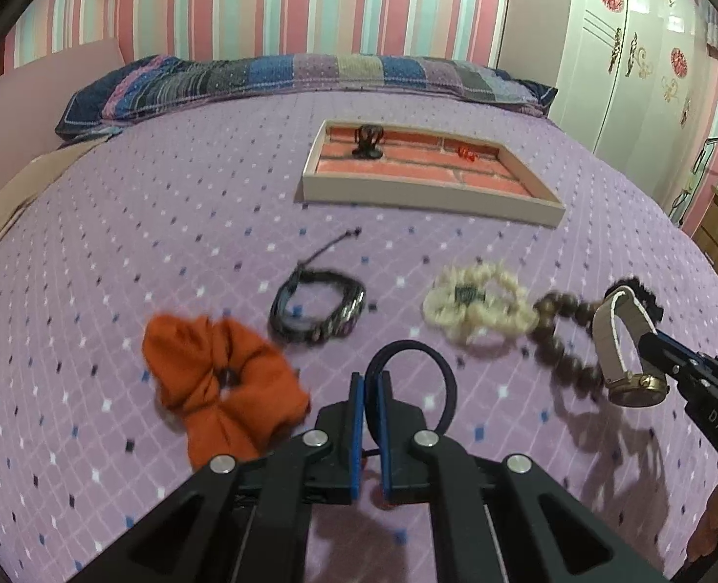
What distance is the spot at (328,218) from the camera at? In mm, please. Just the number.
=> 302
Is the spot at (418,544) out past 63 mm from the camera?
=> Yep
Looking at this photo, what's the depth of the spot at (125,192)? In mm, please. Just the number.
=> 359
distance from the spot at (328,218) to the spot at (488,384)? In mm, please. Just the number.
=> 217
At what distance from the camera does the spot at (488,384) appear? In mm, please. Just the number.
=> 176
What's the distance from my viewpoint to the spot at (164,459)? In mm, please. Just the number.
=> 127
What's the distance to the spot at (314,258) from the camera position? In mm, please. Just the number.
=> 252
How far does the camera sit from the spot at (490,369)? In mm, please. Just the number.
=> 183
